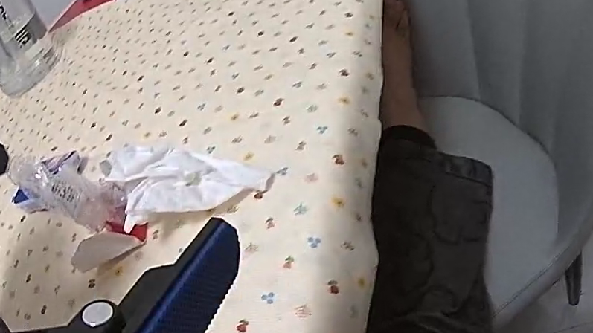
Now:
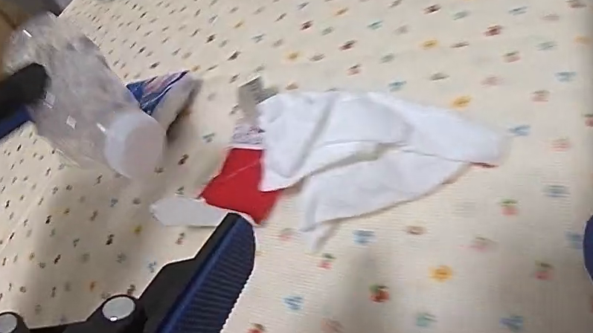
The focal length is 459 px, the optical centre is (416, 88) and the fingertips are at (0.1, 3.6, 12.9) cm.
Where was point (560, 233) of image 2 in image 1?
[302, 238]
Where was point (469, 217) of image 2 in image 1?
[244, 232]
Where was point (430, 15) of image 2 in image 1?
[239, 95]
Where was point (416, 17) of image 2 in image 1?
[229, 97]
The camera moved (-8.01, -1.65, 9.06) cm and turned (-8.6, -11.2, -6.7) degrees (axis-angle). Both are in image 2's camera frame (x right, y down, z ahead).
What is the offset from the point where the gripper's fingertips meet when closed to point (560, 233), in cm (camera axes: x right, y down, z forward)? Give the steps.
Match in image 1: (302, 238)
Lens distortion: too large to triangulate
Estimated depth ≈ 17.0 cm
Right of the camera ≈ 5.8 cm
Down from the camera ≈ 5.8 cm
From the fingertips = (right, down, depth) - fingertips = (5.8, 5.8, 17.0) - (0.1, 3.6, 12.9) = (5.7, 2.2, 4.1) cm
Between the fingers? no
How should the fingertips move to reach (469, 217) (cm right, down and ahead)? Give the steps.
Match in image 1: (244, 232)
Lens distortion: too large to triangulate
Estimated depth ≈ 18.5 cm
Right of the camera ≈ 2.2 cm
Down from the camera ≈ 5.4 cm
From the fingertips = (right, down, depth) - fingertips = (2.2, 5.4, 18.5) - (0.1, 3.6, 12.9) = (2.1, 1.8, 5.6) cm
Between the fingers? no
